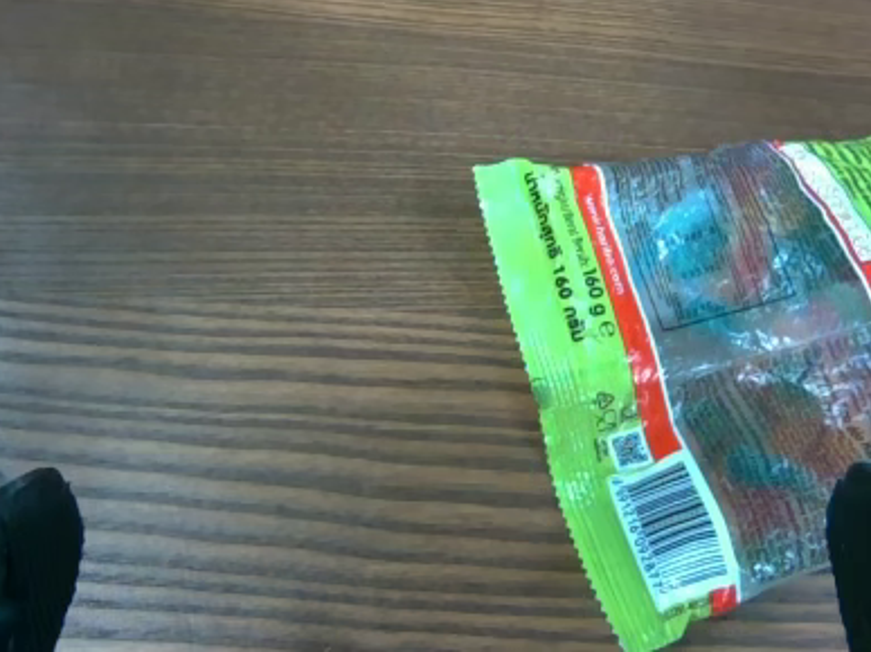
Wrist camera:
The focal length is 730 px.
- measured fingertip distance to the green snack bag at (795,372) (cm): 14.4
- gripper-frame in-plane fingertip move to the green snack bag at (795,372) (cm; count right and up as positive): [9.4, -4.8]
